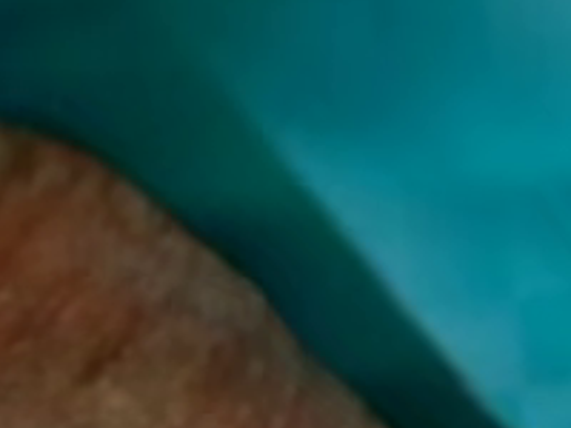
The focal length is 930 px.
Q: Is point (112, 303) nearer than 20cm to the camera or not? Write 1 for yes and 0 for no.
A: 1
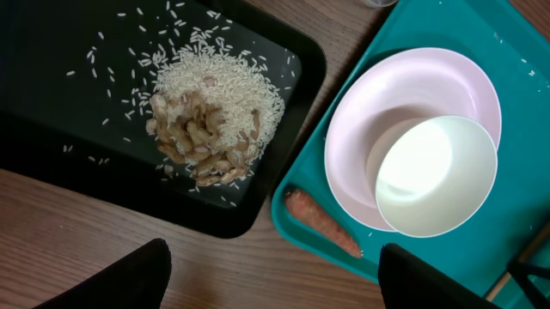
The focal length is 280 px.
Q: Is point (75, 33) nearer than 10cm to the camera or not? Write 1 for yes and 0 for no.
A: 0
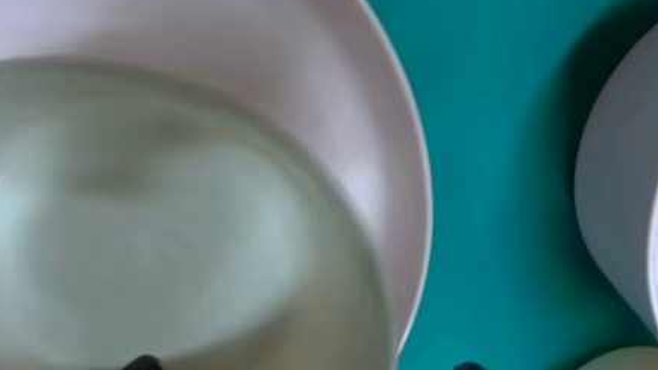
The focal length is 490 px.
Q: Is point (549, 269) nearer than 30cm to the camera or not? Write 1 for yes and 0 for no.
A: 1
